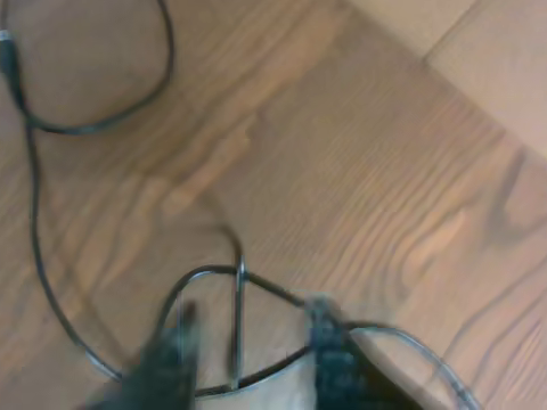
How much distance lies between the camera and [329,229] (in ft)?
1.025

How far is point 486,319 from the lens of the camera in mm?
315

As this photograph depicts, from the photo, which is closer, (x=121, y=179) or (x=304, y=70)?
(x=121, y=179)

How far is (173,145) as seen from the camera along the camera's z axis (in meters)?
0.308

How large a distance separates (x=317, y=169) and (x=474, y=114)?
16.8cm

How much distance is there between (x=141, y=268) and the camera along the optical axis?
0.279m

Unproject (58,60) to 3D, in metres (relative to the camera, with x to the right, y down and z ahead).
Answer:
(-0.189, -0.127, 0.310)

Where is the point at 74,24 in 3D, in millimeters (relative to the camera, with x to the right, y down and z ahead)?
(-181, -165, 321)

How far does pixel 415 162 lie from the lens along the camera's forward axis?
34.1 cm

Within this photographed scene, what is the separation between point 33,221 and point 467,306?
14.02 inches

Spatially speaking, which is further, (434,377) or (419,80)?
(419,80)

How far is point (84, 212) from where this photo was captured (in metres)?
0.282

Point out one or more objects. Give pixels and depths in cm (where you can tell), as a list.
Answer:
- small plug [2,41]: 30.5 cm
- black cable [34,216]

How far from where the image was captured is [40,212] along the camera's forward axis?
0.908 feet

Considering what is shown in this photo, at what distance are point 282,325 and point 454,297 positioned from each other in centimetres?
14.6

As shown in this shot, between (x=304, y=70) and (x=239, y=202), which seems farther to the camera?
(x=304, y=70)

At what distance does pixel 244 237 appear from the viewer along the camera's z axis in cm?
29.9

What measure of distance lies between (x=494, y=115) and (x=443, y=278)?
16.8 centimetres
